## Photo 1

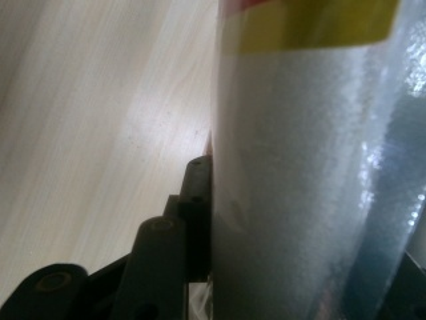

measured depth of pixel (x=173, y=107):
11.8 inches.
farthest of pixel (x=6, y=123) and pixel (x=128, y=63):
Pixel (x=128, y=63).
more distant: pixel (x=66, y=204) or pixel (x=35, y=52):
Pixel (x=66, y=204).
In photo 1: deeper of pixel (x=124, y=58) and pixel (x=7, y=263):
Pixel (x=124, y=58).
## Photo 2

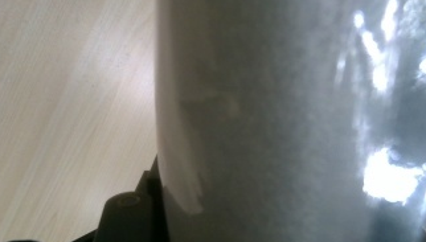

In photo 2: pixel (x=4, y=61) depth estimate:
6.8 inches.
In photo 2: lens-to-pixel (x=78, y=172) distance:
11.8 inches.
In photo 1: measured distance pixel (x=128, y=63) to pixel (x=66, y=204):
4.5 inches.
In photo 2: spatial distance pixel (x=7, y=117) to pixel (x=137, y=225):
7.0 inches.
